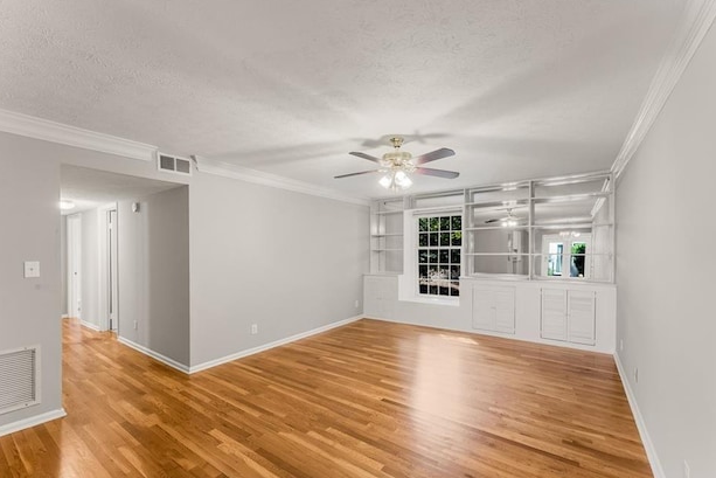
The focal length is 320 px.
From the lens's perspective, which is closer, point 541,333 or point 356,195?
point 541,333

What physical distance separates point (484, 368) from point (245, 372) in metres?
2.78

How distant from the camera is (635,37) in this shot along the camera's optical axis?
1.62 m

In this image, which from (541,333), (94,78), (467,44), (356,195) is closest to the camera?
(467,44)

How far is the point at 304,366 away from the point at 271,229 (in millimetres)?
1973

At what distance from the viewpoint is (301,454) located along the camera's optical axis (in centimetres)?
223

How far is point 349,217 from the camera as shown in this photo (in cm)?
633

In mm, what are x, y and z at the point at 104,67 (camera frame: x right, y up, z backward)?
(-1469, 995, -1877)

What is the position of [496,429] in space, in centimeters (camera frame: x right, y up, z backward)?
(109, -149, -251)

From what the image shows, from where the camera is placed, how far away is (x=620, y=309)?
3901mm

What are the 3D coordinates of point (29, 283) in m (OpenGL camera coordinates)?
(-2.70, -0.37, -2.65)

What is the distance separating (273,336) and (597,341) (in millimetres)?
4540

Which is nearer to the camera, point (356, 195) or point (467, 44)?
point (467, 44)

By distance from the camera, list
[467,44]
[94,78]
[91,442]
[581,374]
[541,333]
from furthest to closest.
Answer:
1. [541,333]
2. [581,374]
3. [91,442]
4. [94,78]
5. [467,44]

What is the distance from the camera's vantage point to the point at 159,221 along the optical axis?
4189mm

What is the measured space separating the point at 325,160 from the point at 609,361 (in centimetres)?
433

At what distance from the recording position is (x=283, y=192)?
4.92 meters

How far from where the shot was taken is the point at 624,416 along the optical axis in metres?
2.70

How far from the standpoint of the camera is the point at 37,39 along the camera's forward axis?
1.61 metres

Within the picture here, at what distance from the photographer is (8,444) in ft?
7.71

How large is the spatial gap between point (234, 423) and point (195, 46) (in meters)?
2.68

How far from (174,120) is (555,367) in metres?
4.76

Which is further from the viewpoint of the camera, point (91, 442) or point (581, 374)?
point (581, 374)
